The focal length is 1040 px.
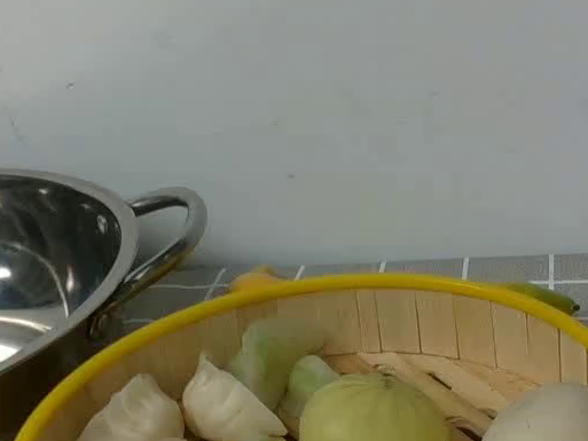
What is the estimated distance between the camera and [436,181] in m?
0.590

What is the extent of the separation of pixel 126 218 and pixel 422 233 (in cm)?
18.0

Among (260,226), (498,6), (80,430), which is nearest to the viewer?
(80,430)

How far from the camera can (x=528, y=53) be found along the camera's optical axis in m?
0.546

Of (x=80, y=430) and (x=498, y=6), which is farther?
(x=498, y=6)

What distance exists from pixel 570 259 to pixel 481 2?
0.149m

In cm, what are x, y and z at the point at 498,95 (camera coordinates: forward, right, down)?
(56.0, 11.0, -6.7)

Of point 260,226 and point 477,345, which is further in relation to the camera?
point 260,226

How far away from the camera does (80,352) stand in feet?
1.461

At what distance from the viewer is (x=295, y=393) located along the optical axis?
1.401 feet

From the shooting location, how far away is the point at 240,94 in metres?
0.586

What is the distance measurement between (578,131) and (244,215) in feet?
0.652

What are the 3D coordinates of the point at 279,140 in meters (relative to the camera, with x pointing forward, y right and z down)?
(0.595, -0.008, -0.045)

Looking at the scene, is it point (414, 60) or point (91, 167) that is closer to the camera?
point (414, 60)

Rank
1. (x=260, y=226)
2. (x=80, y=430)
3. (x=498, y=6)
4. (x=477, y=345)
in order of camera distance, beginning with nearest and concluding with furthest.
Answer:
(x=80, y=430) → (x=477, y=345) → (x=498, y=6) → (x=260, y=226)

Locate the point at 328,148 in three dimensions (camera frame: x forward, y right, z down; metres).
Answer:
(0.592, 0.020, -0.041)

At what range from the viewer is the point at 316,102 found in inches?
22.85

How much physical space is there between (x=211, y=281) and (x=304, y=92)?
0.405 feet

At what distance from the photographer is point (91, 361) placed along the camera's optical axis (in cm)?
42.4

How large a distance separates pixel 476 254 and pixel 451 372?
15.7 cm

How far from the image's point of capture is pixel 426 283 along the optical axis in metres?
0.461

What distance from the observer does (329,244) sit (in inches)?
24.43

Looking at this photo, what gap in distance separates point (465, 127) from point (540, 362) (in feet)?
0.592
